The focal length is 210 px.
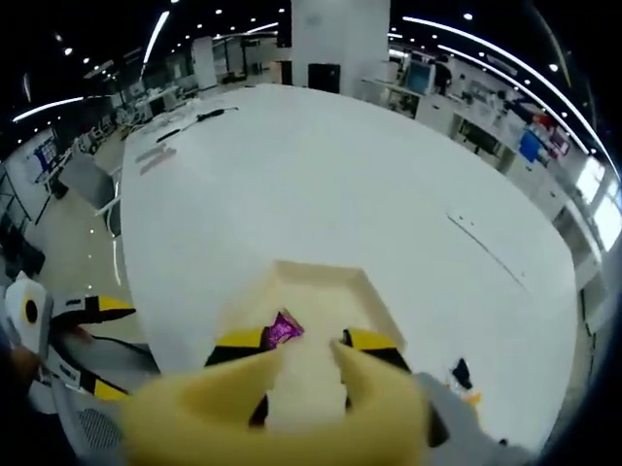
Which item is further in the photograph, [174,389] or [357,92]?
[357,92]

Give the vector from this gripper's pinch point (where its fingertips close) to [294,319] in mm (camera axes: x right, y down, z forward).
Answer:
(-25, 44, 107)

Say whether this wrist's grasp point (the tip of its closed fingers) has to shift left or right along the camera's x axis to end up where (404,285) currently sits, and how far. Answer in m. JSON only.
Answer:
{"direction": "right", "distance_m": 0.135}

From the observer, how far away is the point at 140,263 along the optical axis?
0.286m

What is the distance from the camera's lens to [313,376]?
198mm

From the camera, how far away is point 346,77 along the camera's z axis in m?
1.967

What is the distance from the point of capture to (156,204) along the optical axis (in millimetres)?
383

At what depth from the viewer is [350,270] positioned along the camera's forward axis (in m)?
0.254

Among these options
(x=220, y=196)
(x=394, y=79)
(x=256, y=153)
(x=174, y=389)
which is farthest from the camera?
(x=394, y=79)

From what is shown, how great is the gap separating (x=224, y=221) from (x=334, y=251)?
20.0 centimetres

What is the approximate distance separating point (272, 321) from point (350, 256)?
149 mm

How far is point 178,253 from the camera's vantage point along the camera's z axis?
303mm

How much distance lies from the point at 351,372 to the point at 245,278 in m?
0.236

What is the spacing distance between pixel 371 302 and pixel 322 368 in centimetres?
10.2

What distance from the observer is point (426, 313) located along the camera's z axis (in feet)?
0.803

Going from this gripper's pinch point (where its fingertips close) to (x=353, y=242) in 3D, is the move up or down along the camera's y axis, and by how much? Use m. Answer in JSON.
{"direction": "up", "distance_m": 0.050}

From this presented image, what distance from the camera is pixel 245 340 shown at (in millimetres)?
87

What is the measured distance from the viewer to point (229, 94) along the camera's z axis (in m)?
1.092

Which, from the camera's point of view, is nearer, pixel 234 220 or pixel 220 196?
pixel 234 220

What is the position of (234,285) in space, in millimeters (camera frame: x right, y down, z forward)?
(-102, 67, 274)

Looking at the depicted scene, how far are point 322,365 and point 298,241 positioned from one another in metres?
0.189

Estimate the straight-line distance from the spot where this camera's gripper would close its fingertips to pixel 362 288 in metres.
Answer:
0.135

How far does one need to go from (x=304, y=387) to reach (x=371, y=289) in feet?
0.474

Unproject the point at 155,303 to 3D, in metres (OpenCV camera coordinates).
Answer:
(-0.236, 0.102, 0.245)

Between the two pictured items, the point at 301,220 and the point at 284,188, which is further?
the point at 284,188

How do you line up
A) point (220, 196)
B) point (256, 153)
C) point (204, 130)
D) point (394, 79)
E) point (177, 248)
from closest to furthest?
1. point (177, 248)
2. point (220, 196)
3. point (256, 153)
4. point (204, 130)
5. point (394, 79)

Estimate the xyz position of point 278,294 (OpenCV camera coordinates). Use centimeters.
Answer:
(-3.7, 7.4, 26.2)
